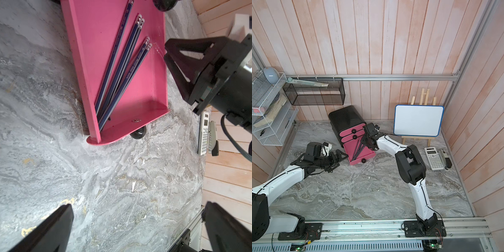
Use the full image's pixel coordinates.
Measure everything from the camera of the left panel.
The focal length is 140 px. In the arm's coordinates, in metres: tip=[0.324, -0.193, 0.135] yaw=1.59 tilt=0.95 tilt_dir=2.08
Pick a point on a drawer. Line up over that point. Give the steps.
Drawer: at (149, 87)
Where the gripper would land: (61, 168)
Error right in the image ~ 0.160 m
Error up in the image ~ 0.112 m
Image right, in the arm's axes = (cos(yaw), sin(yaw)) = (cos(1.59), sin(1.59)) = (-0.019, 1.000)
Image up, in the arm's axes = (-sin(yaw), cos(yaw)) = (-1.000, -0.019)
Move = error right * image right + error up * image up = 0.160 * (-0.019, 1.000) + 0.112 * (-1.000, -0.019) = (-0.115, 0.158) m
New position = tip + move = (0.324, -0.193) + (-0.115, 0.158) = (0.209, -0.035) m
Length of the move = sqrt((-0.115)**2 + 0.158**2) = 0.195 m
Already lined up (within 0.02 m)? 0.195 >= 0.02, so no
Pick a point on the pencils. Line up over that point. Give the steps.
Pencils: at (119, 70)
Where the gripper would land: (61, 168)
Error right in the image ~ 0.079 m
Error up in the image ~ 0.122 m
Image right, in the arm's axes = (cos(yaw), sin(yaw)) = (cos(1.59), sin(1.59)) = (-0.019, 1.000)
Image up, in the arm's axes = (-sin(yaw), cos(yaw)) = (-1.000, -0.019)
Move = error right * image right + error up * image up = 0.079 * (-0.019, 1.000) + 0.122 * (-1.000, -0.019) = (-0.124, 0.077) m
New position = tip + move = (0.324, -0.193) + (-0.124, 0.077) = (0.200, -0.116) m
Length of the move = sqrt((-0.124)**2 + 0.077**2) = 0.146 m
Already lined up (within 0.02 m)? 0.146 >= 0.02, so no
